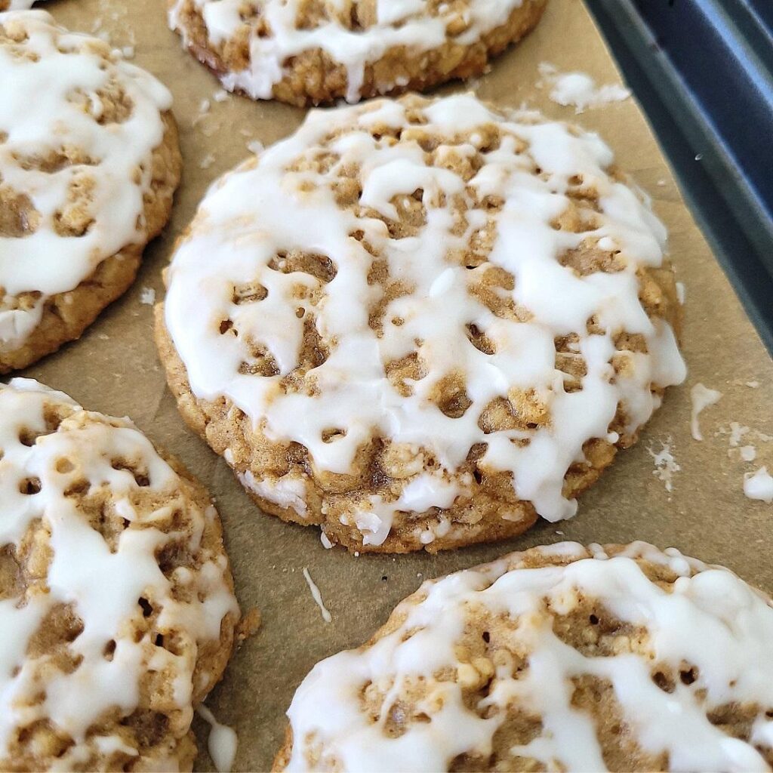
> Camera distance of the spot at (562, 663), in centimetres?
Depth: 17.4 cm.
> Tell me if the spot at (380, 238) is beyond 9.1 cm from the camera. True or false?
true
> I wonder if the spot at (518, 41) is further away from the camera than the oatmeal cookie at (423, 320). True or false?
true
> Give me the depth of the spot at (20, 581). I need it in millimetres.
Somewhere near 183 mm.
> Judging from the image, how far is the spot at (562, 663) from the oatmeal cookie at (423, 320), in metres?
I get 0.057 m.
